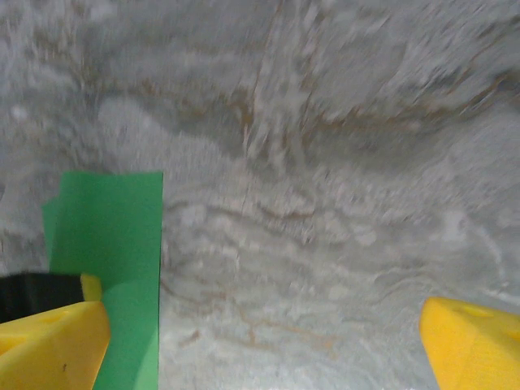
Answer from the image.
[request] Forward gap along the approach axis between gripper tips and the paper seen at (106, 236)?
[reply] 0.169 m
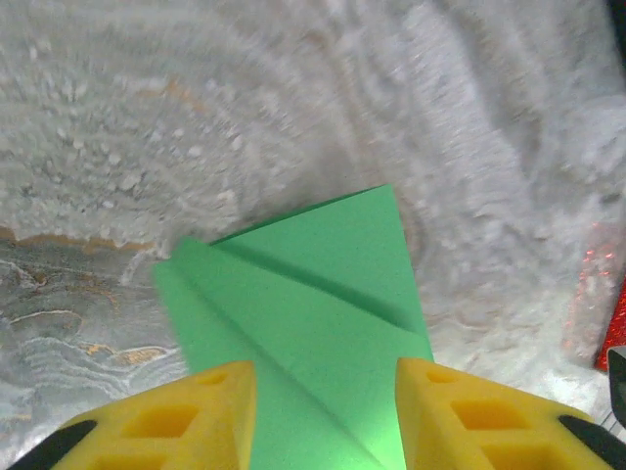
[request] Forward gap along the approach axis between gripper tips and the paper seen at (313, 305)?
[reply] 0.052 m
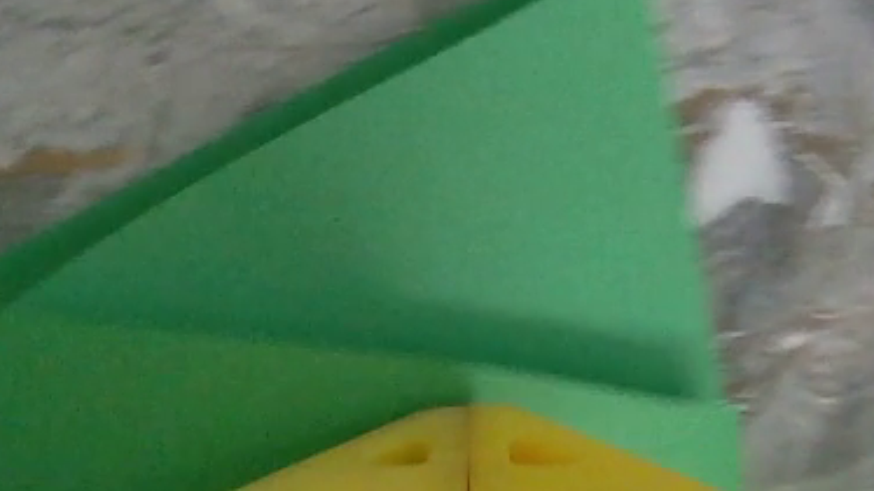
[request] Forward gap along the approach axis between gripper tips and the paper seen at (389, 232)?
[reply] 0.009 m
